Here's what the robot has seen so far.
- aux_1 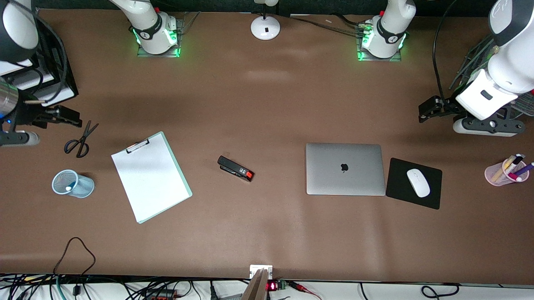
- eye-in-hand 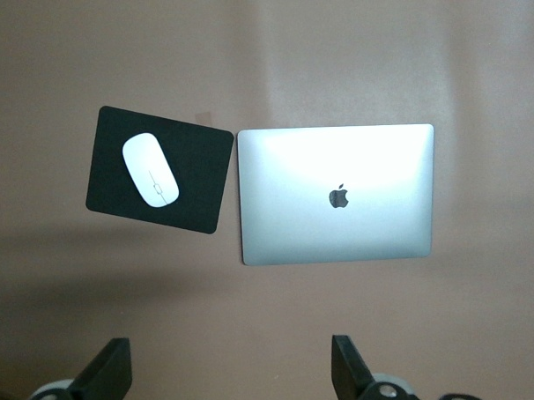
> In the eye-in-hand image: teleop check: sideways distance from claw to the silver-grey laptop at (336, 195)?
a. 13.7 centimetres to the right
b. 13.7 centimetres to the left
a.
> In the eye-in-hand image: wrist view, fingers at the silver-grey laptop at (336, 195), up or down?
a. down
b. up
b.
